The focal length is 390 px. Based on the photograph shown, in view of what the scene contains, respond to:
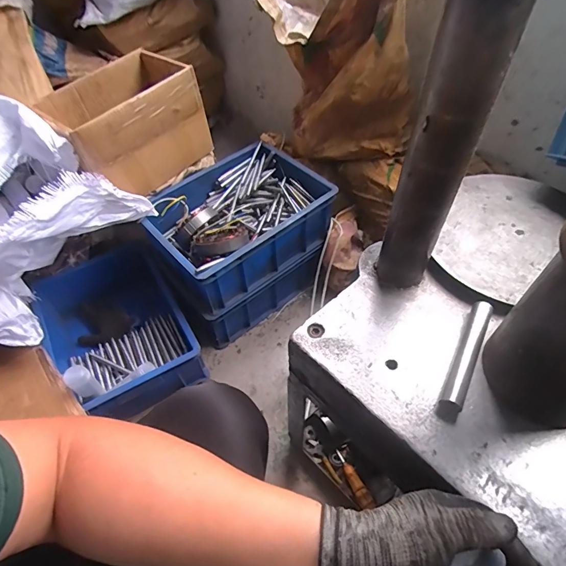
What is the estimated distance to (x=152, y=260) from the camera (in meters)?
1.05

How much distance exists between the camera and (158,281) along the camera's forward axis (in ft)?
3.53

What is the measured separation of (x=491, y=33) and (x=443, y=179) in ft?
0.43

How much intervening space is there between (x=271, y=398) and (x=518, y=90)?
34.89 inches

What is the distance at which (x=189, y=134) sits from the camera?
0.95 m

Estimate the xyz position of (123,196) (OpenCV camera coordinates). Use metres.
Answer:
(-0.340, -0.181, 0.831)

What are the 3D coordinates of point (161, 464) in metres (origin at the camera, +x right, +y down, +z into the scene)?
(-0.099, 0.149, 0.305)

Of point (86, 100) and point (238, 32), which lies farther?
point (238, 32)

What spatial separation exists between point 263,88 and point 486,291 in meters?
1.28

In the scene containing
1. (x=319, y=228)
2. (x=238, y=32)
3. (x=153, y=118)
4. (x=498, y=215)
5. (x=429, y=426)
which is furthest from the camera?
(x=238, y=32)

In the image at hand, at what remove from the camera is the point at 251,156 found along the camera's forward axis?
1.05 m

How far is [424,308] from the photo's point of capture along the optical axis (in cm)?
51.5

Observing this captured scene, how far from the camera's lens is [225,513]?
0.28m

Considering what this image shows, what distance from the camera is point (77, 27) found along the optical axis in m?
1.27

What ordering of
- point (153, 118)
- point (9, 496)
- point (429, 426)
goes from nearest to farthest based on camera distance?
point (9, 496)
point (429, 426)
point (153, 118)

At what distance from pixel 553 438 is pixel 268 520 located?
0.32 meters

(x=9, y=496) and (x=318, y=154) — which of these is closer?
(x=9, y=496)

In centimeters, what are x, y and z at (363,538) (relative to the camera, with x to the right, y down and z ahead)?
(5.7, 18.2, 26.3)

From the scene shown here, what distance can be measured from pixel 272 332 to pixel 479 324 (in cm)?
62.5

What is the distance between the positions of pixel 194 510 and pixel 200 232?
2.203 ft

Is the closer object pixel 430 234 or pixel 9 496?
pixel 9 496

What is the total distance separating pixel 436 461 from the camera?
1.279 feet

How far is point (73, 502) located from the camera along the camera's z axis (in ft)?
0.96
